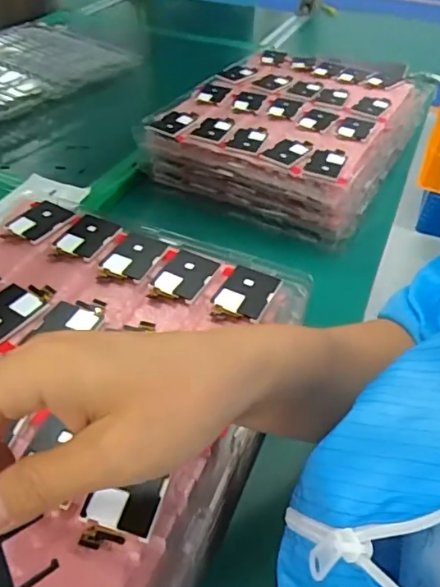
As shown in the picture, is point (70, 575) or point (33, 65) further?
point (33, 65)

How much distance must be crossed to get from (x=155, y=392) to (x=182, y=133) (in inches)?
17.16

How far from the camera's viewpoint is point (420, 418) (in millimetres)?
190

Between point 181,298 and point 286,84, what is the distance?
0.425 m

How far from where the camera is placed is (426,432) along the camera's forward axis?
18.5 cm

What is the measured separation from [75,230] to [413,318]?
0.821ft

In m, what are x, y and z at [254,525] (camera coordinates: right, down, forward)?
(0.022, 0.152, 0.340)

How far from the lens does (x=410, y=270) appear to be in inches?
69.74

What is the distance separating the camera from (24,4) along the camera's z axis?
1011 mm

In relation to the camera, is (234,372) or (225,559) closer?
(234,372)

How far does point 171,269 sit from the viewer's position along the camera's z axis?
375 millimetres

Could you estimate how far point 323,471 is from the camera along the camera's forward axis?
0.205 m

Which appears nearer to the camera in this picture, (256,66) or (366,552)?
(366,552)

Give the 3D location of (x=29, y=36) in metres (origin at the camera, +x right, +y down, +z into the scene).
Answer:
(-0.306, -0.413, 0.813)

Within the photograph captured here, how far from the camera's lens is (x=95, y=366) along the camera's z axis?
0.173 meters

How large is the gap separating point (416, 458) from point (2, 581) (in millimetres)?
149

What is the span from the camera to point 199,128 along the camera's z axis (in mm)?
567

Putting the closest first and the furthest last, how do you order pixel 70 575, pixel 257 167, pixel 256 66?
pixel 70 575 → pixel 257 167 → pixel 256 66

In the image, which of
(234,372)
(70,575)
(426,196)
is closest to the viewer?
(234,372)

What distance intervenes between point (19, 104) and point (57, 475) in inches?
23.68

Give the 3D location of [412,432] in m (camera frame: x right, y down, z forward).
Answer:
(0.067, 0.049, 0.188)

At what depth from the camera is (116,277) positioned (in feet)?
1.200

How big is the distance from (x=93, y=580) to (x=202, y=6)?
4.038 ft
